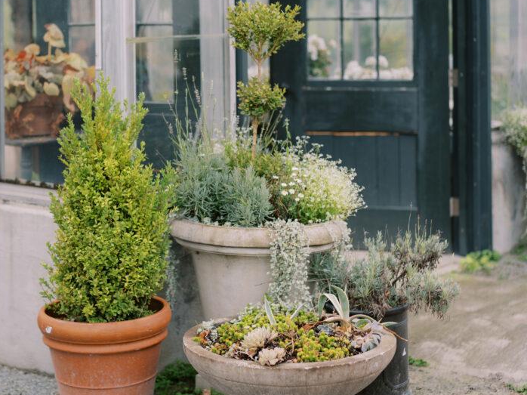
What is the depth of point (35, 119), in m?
5.379
